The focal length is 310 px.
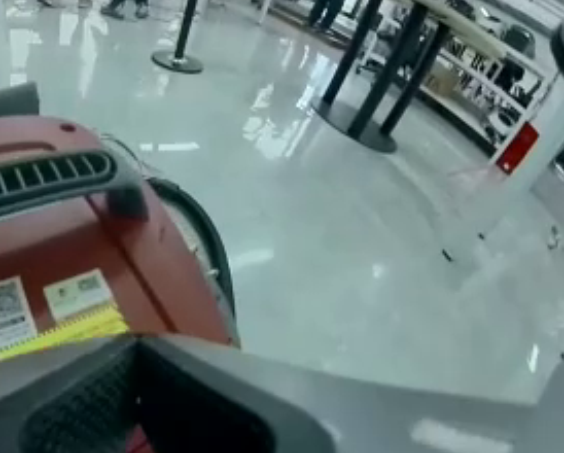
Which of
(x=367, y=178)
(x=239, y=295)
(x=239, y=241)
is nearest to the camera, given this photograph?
(x=239, y=295)

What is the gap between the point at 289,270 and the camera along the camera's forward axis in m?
0.799

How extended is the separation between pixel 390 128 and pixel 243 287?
63.28 inches

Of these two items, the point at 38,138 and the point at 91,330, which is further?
the point at 38,138

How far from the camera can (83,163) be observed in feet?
0.391

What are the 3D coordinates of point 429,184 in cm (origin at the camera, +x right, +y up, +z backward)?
(77.8, 20.5, -173.1)

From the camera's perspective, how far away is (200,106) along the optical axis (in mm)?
1214

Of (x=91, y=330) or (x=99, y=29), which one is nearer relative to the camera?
(x=91, y=330)

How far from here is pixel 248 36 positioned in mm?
2633

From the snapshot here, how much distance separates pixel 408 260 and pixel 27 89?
1.135 m

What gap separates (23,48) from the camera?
3.204 ft

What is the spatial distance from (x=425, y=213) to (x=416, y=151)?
774mm

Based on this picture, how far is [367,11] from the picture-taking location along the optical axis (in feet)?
5.182

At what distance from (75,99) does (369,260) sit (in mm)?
1109

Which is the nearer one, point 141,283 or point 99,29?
point 141,283

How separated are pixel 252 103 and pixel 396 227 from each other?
81.9 centimetres

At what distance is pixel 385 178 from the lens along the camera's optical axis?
1502 mm

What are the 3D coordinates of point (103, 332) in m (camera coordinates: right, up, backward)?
(-0.073, -0.049, -0.118)

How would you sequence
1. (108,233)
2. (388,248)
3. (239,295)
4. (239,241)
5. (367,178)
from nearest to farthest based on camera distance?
(108,233), (239,295), (239,241), (388,248), (367,178)

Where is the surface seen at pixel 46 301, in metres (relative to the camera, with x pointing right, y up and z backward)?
(-0.097, -0.036, -0.107)

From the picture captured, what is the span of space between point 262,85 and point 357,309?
4.423 ft

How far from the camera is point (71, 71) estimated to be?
3.261ft

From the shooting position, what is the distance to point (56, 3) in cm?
160.1
